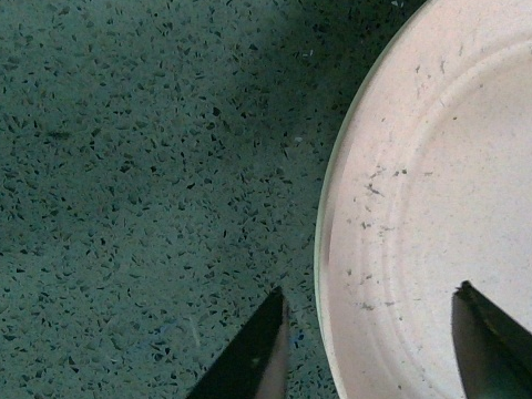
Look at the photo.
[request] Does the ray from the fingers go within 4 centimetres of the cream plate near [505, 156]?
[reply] Nope.
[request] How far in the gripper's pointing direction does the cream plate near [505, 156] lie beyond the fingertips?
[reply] Around 3.3 inches.
